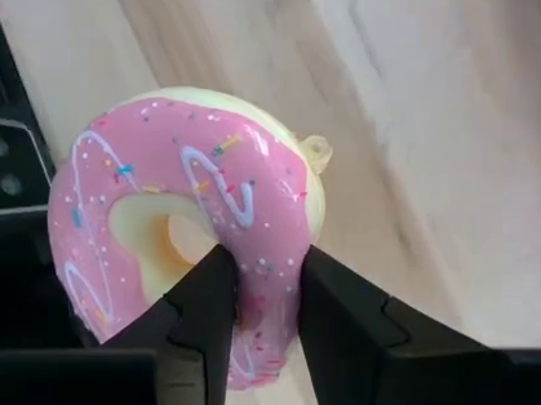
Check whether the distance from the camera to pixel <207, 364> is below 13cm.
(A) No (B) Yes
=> (B) Yes
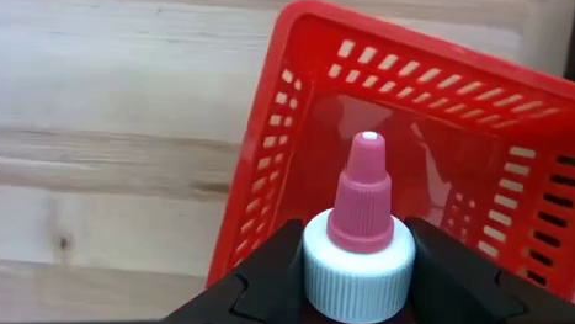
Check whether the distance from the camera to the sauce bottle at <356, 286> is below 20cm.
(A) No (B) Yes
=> (B) Yes
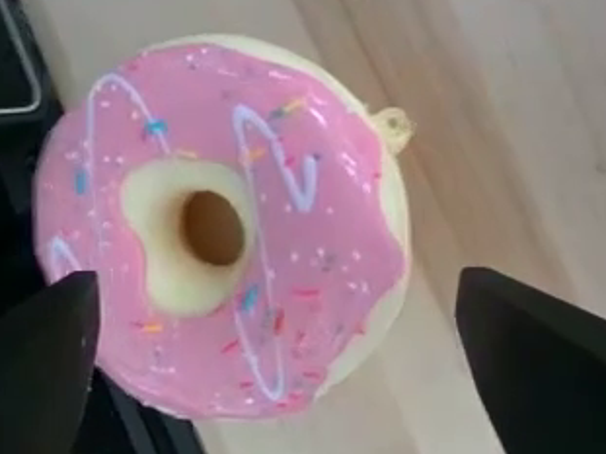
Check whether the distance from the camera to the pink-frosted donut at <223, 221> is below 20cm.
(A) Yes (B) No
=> (A) Yes
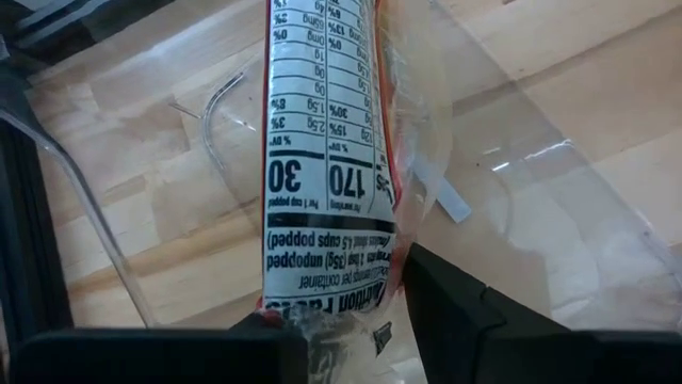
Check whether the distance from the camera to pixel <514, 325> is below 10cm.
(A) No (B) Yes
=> (B) Yes
